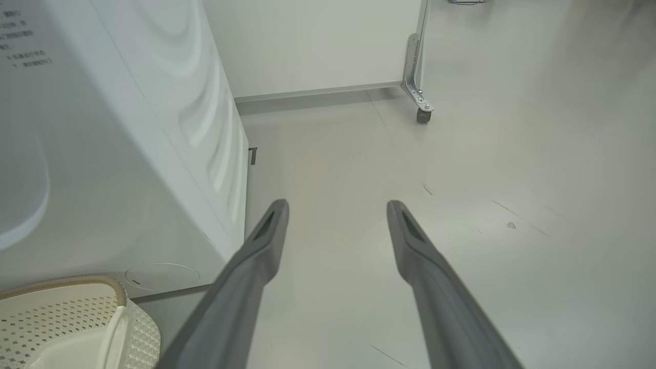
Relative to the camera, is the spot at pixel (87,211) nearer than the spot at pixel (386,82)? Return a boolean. True
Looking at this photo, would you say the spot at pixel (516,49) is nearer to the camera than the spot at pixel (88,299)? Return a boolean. False
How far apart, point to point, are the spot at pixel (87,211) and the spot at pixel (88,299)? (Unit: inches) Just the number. 7.2
